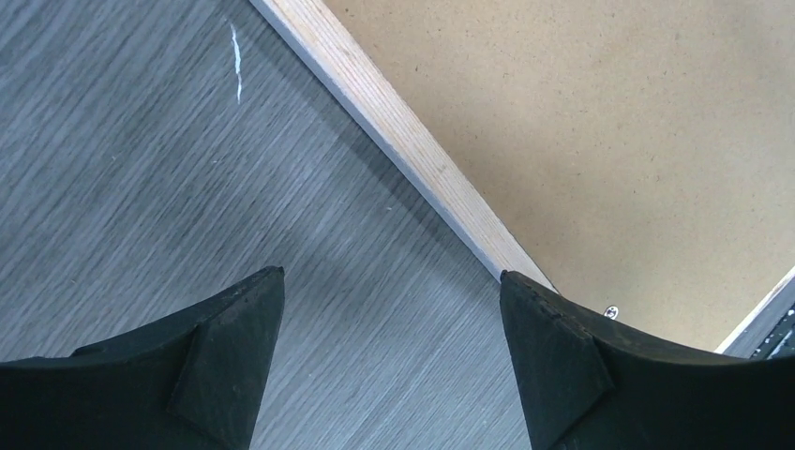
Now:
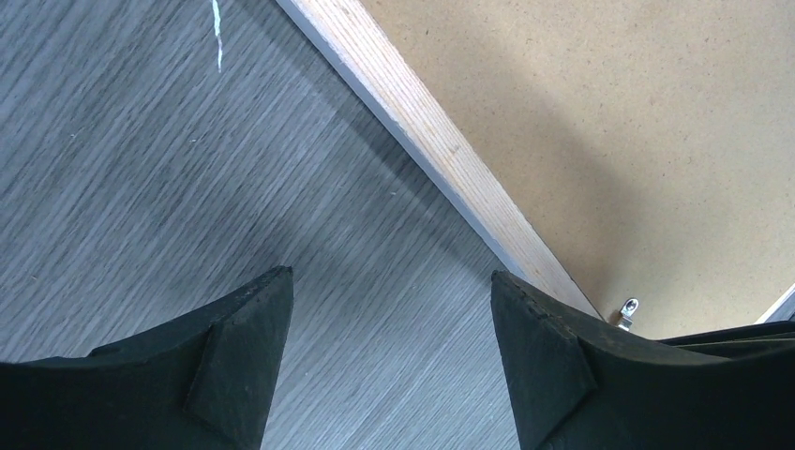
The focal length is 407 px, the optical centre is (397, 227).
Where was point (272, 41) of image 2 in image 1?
[284, 77]
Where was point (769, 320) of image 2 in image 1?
[748, 328]
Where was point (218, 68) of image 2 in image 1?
[238, 100]
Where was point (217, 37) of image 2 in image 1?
[238, 74]
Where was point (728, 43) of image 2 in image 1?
[685, 75]
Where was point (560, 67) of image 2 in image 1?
[534, 97]
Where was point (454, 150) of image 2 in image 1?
[441, 169]
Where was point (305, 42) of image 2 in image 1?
[312, 78]
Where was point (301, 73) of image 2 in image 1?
[308, 104]
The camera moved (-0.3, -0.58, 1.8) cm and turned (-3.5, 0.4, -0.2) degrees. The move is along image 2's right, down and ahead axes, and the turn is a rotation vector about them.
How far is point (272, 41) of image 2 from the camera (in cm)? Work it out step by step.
Match in image 1: (284, 77)
Lens distortion: small
Corrected for the turn = (284, 77) rotated by (3.5, -0.4, 0.2) degrees = (279, 47)
Disparity in x = 279 - 272 = 7 px, too small to triangulate
Depth ≈ 12.8 cm
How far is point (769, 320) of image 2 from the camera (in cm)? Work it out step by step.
Match in image 1: (748, 328)
Lens distortion: small
Corrected for the turn = (748, 328) rotated by (3.5, -0.4, 0.2) degrees = (738, 303)
Disparity in x = 738 - 769 = -31 px
Pixels from centre = 738 - 397 = 341 px
Depth = (focal length × move right - pixels from centre × move ahead) / disparity = (407 × (-0.3) - 341 × 1.8) / (-31) = (-122.1 - 613.8) / (-31) = -735.9 / (-31) = 23.7 cm
